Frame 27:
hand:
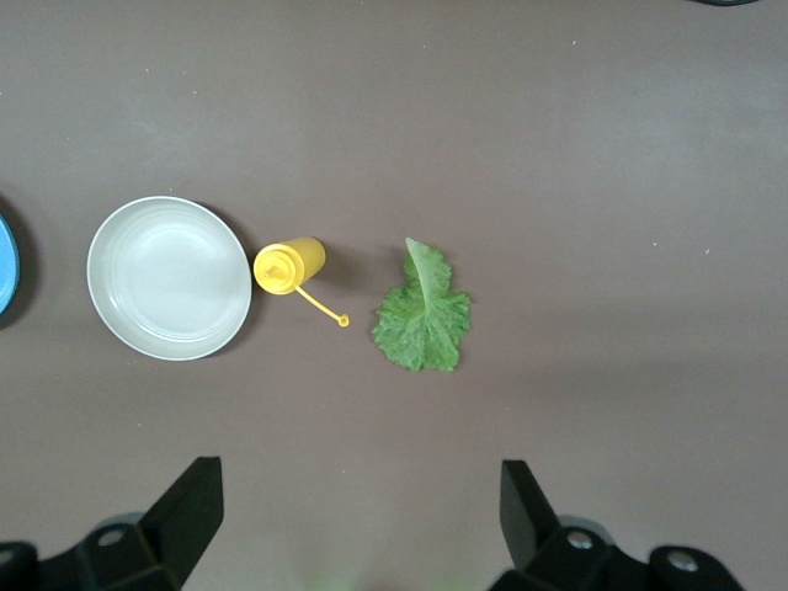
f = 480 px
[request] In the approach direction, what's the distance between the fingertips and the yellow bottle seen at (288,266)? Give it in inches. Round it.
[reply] 11 inches
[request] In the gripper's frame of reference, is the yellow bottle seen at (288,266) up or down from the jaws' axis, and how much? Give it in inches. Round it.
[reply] up: 2 inches
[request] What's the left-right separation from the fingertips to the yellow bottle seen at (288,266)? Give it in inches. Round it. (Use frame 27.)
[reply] left: 3 inches
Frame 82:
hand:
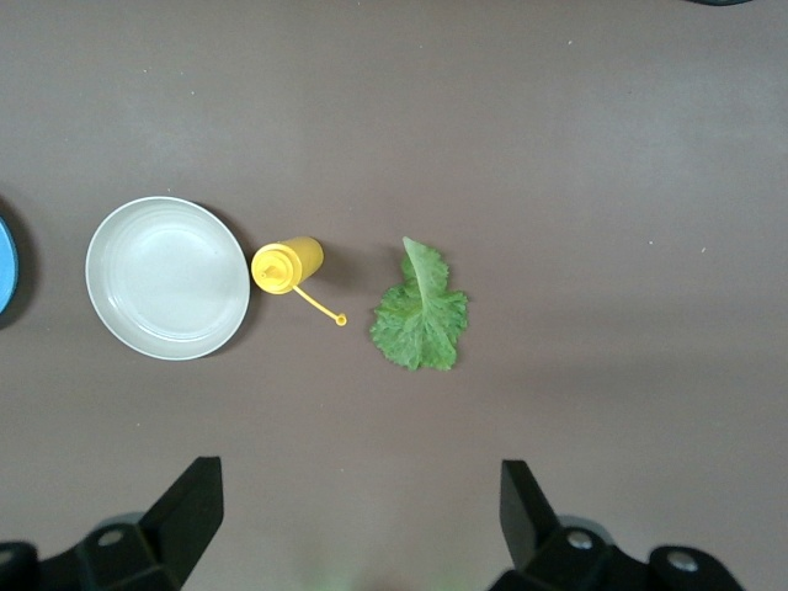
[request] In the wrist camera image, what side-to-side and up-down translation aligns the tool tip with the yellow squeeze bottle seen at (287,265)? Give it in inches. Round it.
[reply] left: 3 inches and up: 2 inches
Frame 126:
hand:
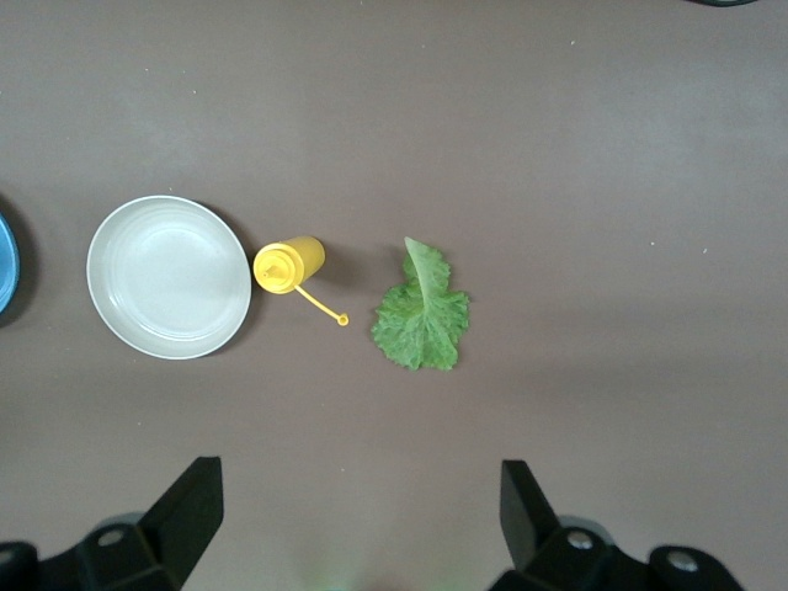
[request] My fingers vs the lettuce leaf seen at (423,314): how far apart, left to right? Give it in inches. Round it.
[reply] right: 2 inches
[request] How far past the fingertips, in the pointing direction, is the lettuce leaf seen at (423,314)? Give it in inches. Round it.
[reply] 16 inches
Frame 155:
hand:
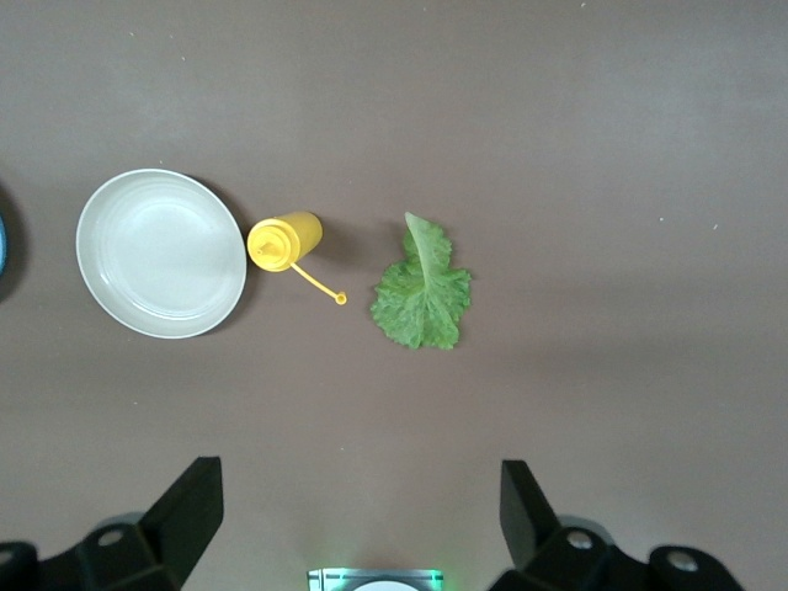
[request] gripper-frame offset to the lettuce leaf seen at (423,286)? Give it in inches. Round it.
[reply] right: 2 inches, up: 1 inch and forward: 16 inches
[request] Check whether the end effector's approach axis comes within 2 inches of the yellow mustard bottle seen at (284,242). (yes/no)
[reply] no
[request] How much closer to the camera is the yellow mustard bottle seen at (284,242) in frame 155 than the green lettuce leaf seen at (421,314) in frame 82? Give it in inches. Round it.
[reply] 6 inches
